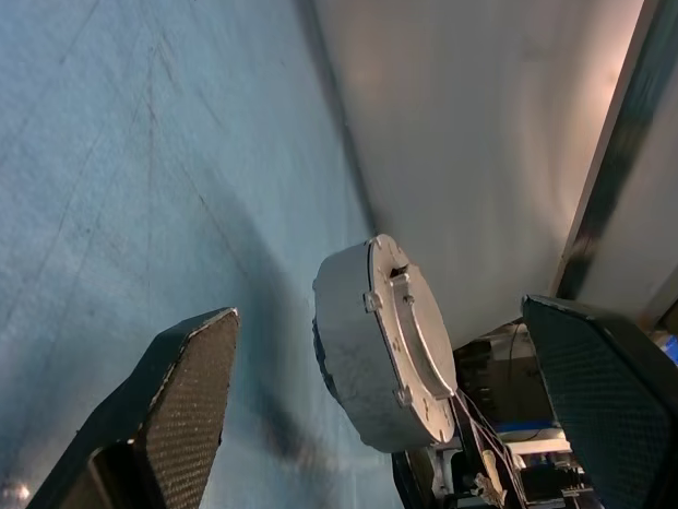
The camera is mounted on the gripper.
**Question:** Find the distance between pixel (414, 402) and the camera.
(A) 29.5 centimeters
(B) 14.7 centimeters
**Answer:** (B) 14.7 centimeters

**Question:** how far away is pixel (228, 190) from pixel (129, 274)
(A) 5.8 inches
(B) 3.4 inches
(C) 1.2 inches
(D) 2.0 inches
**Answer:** (B) 3.4 inches

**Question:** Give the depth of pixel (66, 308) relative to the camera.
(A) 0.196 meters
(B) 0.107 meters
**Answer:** (B) 0.107 meters

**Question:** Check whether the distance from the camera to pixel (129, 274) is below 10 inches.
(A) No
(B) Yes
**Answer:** (B) Yes

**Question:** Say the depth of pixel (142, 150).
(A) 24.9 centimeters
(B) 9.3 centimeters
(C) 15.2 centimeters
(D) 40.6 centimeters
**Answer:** (C) 15.2 centimeters

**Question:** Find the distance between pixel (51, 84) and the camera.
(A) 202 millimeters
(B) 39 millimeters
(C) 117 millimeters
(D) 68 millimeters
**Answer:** (C) 117 millimeters

